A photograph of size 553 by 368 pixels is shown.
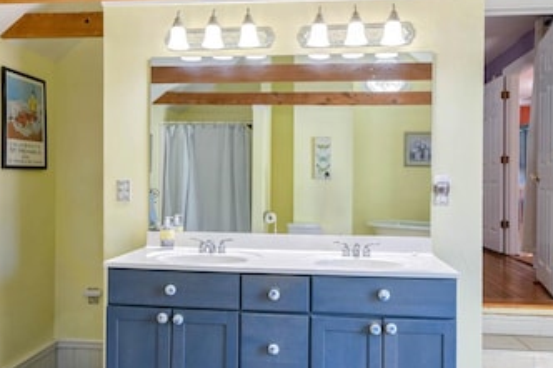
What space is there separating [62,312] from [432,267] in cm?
268

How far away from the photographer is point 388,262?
254 centimetres

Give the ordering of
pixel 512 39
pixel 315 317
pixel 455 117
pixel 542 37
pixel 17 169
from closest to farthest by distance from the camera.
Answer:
pixel 315 317 < pixel 455 117 < pixel 17 169 < pixel 542 37 < pixel 512 39

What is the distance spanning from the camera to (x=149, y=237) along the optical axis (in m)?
2.92

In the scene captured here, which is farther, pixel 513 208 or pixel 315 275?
pixel 513 208

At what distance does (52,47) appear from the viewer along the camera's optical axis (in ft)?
11.5

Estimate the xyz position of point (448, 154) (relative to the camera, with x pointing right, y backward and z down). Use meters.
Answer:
(0.91, -2.77, -0.16)

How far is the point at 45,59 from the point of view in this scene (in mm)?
3574

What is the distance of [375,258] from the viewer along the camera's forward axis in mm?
2645

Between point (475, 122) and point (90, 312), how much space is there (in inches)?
111

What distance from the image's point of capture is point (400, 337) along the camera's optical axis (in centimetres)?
216

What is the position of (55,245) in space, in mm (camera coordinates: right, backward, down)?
(-1583, -3682, 444)

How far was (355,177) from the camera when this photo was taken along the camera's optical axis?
285cm

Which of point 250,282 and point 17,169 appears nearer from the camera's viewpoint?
point 250,282

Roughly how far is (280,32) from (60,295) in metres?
2.41

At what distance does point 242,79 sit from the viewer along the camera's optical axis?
9.53 feet

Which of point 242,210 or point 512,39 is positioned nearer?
point 242,210

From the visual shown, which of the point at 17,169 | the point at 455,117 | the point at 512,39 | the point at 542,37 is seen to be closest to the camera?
the point at 455,117

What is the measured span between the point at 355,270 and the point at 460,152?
1.00m

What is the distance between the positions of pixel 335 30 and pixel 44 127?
2.07m

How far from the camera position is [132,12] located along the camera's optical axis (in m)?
2.96

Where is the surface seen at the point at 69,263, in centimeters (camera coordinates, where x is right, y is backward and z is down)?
(-149, -369, 58)

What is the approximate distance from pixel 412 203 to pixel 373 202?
20 cm
